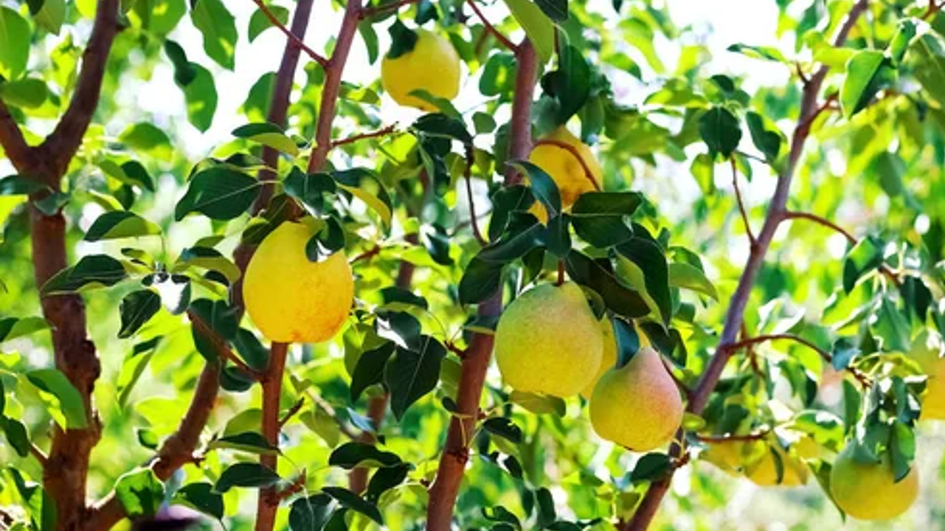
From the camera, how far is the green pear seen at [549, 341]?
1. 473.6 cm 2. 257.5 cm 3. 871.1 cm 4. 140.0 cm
4
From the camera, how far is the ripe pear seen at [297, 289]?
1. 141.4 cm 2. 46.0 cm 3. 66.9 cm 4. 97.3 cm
1
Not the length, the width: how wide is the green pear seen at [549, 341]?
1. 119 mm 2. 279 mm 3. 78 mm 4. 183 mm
3
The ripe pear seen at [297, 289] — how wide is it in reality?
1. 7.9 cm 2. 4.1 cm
1
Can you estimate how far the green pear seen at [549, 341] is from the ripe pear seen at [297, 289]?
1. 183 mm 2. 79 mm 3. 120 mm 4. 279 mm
1
